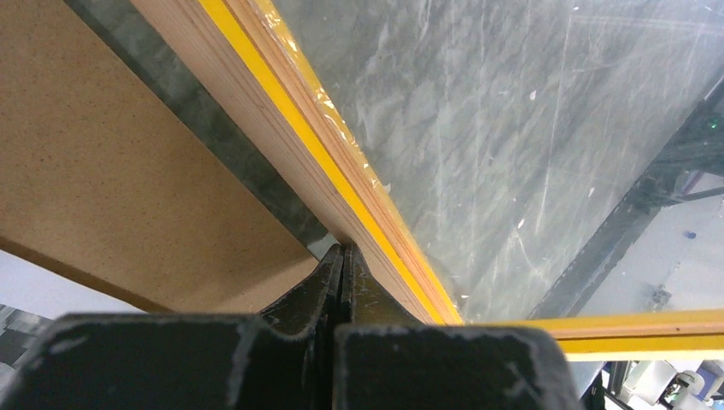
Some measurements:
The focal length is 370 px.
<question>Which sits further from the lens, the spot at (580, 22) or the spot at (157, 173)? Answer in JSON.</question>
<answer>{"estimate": "spot at (580, 22)"}</answer>
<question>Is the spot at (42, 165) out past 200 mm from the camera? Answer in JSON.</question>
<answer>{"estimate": false}</answer>
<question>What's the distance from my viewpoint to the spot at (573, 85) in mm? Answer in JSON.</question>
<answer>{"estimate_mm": 232}</answer>
